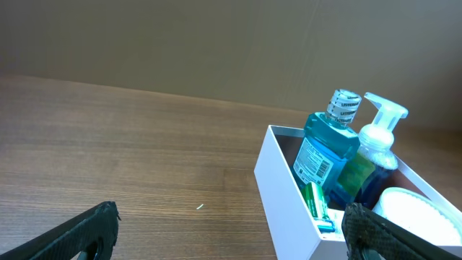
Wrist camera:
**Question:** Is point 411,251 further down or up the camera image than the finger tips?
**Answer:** down

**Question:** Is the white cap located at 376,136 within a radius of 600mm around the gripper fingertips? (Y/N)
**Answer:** Y

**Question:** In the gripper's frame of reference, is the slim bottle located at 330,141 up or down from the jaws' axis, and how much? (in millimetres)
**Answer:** 66mm down

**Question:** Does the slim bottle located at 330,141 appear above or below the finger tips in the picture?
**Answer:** above

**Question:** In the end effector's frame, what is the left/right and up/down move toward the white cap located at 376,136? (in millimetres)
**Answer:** 195mm right and 73mm down

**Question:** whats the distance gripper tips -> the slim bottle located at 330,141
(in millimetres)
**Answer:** 229mm

